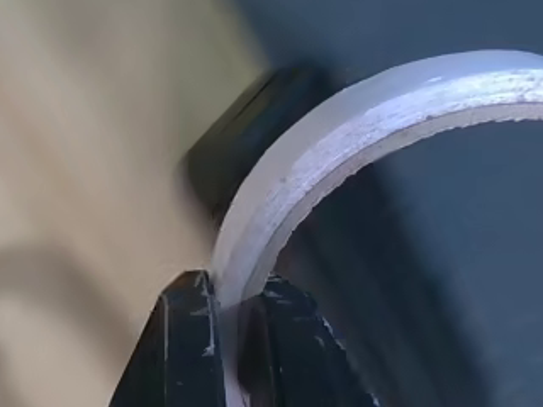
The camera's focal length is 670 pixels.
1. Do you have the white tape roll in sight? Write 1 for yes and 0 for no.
1
